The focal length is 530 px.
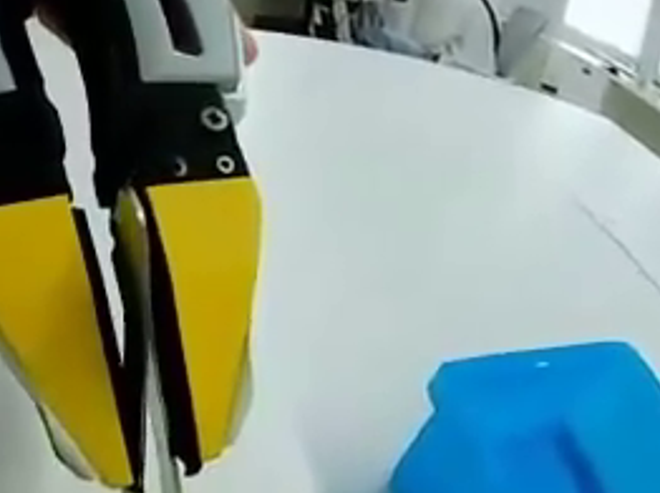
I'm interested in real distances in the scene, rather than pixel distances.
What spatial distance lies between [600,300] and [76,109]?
0.42 meters

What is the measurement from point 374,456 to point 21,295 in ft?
0.51

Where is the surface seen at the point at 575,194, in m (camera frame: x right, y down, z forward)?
(0.265, -0.057, 0.523)

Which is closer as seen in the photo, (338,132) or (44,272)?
(44,272)

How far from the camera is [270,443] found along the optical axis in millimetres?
181

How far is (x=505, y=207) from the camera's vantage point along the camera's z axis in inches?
16.78

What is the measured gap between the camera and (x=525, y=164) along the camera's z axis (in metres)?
0.54

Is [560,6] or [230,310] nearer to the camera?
[230,310]

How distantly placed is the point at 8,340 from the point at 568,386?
20.8cm

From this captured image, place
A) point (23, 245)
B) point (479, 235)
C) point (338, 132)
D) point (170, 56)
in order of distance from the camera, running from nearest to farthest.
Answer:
point (23, 245)
point (170, 56)
point (479, 235)
point (338, 132)

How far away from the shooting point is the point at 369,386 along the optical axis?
0.22 meters

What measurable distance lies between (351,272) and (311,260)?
0.02m

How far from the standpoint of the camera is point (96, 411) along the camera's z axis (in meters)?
0.07

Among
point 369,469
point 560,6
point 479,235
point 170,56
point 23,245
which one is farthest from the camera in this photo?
point 560,6

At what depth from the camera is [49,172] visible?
74 millimetres

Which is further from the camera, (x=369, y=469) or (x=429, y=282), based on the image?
(x=429, y=282)

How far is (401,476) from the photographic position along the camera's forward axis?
0.17m

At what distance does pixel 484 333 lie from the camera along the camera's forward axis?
0.909 ft

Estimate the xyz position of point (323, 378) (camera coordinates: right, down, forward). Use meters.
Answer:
(-0.001, 0.054, 0.216)

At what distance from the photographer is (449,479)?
0.491 feet

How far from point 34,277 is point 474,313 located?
255 mm

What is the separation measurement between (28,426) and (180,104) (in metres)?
0.13

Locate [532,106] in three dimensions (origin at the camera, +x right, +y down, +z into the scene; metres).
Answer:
(0.351, -0.230, 0.832)
